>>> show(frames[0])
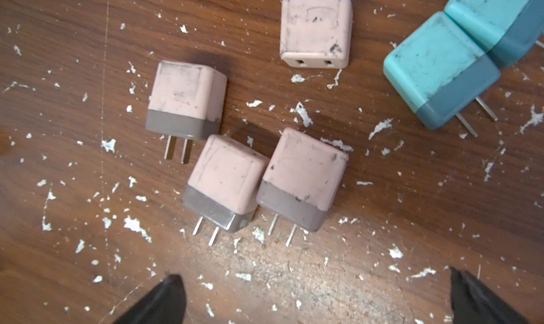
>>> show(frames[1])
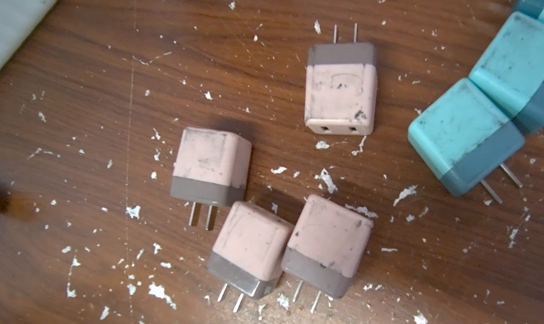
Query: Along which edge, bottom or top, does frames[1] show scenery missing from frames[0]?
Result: top
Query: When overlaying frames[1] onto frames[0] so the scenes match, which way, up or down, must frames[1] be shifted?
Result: up
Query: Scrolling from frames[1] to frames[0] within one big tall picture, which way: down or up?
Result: down
